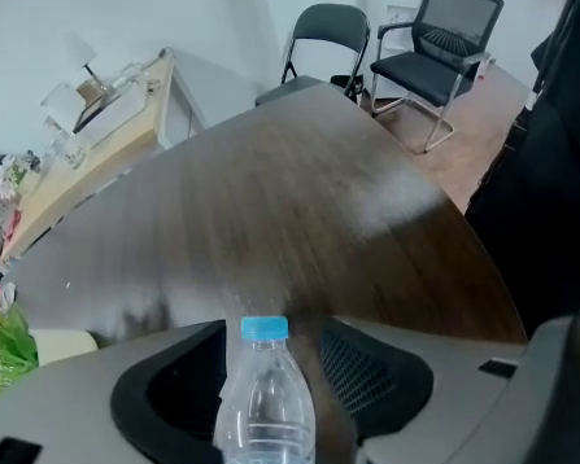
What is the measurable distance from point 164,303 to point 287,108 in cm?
31.0

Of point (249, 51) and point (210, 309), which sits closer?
point (210, 309)

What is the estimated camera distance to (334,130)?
0.235 metres

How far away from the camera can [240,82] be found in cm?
114.1

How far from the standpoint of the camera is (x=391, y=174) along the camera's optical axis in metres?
0.197

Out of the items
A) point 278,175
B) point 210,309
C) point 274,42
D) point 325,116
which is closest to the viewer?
point 210,309

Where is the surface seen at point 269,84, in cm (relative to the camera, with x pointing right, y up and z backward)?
(-13.9, 109.8, -123.0)

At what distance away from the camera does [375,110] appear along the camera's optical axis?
1289 millimetres

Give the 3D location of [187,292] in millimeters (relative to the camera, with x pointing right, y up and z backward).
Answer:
(-101, -62, -176)

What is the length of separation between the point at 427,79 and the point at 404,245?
4.003ft

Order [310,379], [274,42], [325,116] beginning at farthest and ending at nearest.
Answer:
1. [274,42]
2. [325,116]
3. [310,379]

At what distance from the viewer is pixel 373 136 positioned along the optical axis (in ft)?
0.729

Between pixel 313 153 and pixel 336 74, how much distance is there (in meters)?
1.333

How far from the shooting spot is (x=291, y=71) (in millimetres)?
995

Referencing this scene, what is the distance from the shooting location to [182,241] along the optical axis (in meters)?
0.200

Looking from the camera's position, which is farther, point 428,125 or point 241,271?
point 428,125

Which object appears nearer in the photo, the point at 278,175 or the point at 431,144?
the point at 278,175

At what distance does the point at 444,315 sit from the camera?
0.450 ft

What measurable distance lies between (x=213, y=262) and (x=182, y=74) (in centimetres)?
141.7

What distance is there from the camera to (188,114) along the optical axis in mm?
1171

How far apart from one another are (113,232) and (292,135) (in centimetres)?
29.1

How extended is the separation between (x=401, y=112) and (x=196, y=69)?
1551 mm

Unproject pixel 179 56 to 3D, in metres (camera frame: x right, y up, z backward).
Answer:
(-0.668, 1.091, -0.831)
